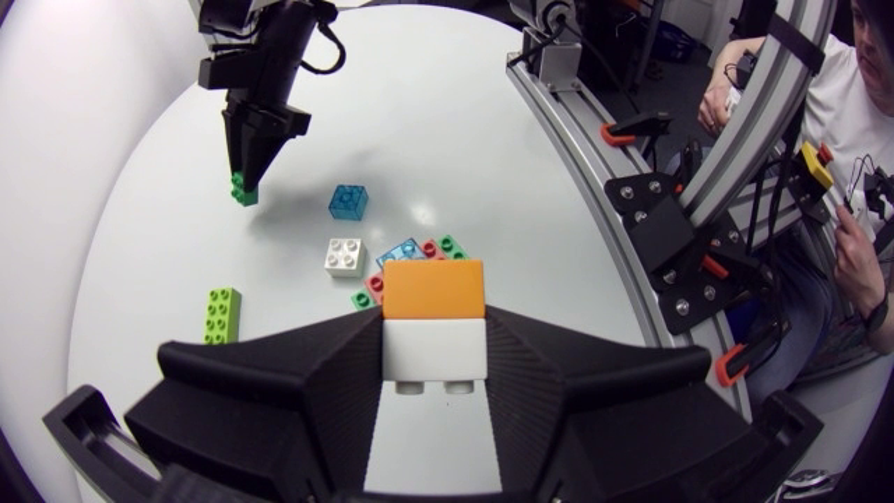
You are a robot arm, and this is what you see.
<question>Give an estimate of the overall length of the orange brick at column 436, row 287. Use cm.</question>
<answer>2.9 centimeters</answer>
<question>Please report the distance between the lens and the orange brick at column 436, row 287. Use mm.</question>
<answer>96 millimeters</answer>
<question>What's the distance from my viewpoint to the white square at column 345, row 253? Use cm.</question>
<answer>28.1 centimeters</answer>
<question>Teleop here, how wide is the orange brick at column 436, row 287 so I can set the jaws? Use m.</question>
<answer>0.018 meters</answer>
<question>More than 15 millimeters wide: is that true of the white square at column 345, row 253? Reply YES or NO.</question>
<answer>YES</answer>
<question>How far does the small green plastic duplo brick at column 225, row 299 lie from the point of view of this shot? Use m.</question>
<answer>0.263 meters</answer>
